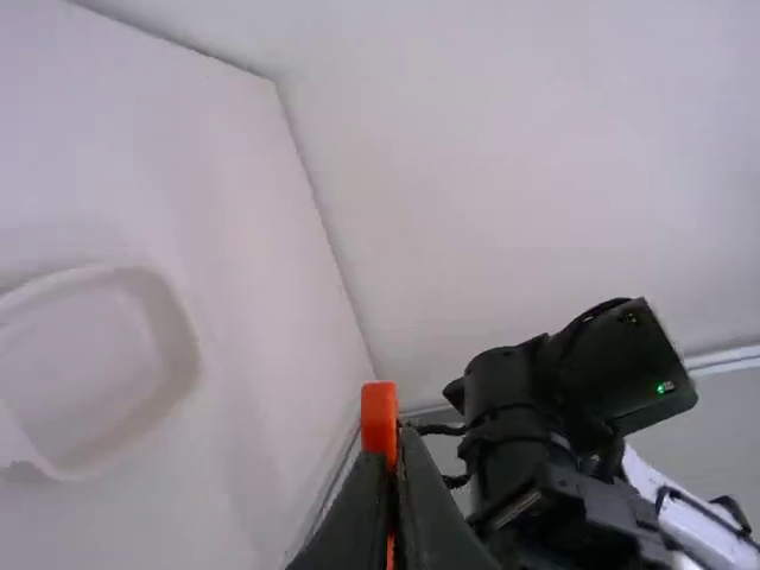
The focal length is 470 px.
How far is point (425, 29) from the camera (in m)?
0.88
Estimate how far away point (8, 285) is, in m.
0.34
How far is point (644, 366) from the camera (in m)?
0.24
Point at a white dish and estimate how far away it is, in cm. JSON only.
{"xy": [101, 359], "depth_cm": 39.7}
